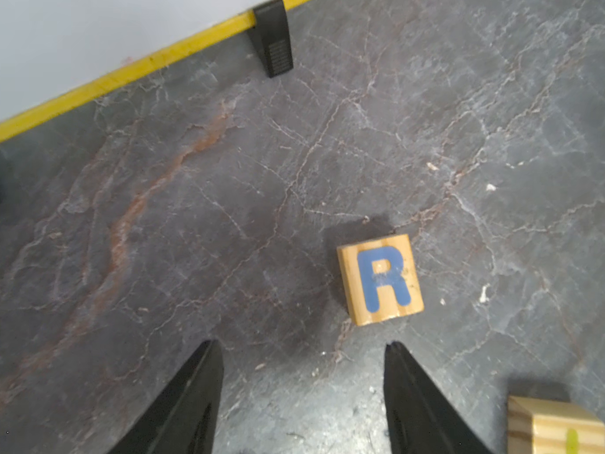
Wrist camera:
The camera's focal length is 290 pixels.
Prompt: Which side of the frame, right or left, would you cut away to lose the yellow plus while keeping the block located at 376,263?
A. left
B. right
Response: B.

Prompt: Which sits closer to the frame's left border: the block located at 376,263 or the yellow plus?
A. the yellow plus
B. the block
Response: B.

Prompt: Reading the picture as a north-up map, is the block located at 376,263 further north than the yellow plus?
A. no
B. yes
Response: B.

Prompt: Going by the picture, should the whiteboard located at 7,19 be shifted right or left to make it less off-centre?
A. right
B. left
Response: A.

